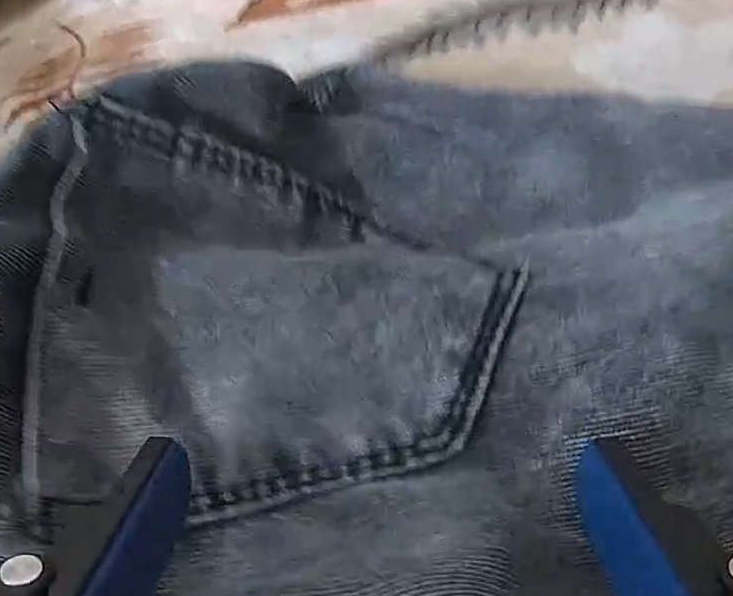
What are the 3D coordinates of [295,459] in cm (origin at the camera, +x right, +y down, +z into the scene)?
(-1.6, 3.6, 13.2)

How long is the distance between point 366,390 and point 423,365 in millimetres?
15

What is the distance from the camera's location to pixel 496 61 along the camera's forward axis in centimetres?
27.8

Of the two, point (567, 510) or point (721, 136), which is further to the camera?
point (721, 136)

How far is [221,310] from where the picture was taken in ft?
0.49

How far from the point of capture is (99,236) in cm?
15.0

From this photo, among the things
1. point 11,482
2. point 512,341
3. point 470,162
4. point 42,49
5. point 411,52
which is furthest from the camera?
point 42,49

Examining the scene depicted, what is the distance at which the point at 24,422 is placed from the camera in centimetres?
12.2

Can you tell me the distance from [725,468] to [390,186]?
0.434ft

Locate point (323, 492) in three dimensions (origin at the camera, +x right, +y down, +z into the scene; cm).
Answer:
(-1.0, 4.3, 12.9)

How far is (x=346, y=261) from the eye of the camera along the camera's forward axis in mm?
165

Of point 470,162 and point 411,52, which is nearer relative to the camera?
point 470,162

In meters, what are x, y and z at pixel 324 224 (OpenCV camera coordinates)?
(-0.013, -0.022, 0.180)

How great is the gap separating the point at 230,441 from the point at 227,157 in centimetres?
8.4

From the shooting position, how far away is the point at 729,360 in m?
0.13

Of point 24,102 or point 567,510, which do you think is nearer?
point 567,510

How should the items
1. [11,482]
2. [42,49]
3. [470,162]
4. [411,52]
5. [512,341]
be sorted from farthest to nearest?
[42,49], [411,52], [470,162], [512,341], [11,482]

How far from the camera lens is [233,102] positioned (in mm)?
176

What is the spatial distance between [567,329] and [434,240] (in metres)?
0.06

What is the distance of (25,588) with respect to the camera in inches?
2.59

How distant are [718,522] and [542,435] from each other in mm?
46

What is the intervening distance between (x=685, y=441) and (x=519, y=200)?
0.314ft

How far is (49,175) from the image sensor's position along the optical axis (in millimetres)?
147
